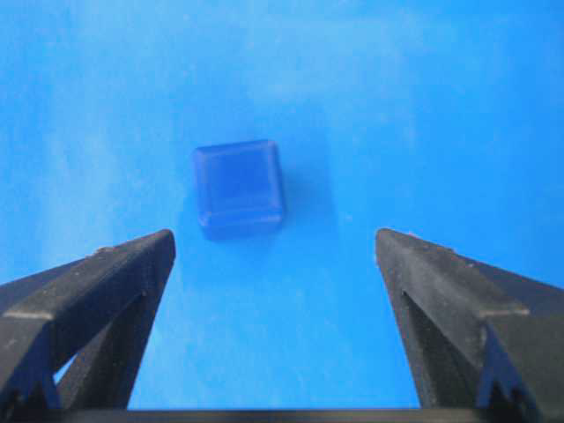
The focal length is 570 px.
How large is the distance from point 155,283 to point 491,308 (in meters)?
0.079

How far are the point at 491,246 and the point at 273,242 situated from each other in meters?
0.114

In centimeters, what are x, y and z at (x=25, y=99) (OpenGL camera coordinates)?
(-13.0, 6.2, -29.4)

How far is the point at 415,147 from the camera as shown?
0.999ft

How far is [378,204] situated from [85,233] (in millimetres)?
149

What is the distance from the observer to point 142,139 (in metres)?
0.295

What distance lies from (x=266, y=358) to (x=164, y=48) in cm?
16.9

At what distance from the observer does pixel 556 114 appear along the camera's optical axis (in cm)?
31.4

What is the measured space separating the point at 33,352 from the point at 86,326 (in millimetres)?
19

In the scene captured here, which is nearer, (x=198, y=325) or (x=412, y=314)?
(x=412, y=314)

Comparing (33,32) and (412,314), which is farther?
(33,32)

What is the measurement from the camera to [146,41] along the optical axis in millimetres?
304

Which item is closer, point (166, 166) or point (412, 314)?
point (412, 314)

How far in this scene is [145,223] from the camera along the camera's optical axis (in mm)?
287

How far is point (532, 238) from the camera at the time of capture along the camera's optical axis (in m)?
0.301

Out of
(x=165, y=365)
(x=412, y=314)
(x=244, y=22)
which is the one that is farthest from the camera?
(x=244, y=22)

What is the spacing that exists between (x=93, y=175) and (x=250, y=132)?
0.083 m

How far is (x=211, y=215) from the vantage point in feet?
0.855

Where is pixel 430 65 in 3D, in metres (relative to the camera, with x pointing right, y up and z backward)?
(0.083, 0.084, -0.313)

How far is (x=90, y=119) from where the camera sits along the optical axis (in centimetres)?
29.5

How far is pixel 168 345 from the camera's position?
277 millimetres

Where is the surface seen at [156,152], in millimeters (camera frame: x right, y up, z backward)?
(-62, 34, -294)

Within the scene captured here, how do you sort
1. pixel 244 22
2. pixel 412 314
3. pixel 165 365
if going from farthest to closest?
1. pixel 244 22
2. pixel 165 365
3. pixel 412 314
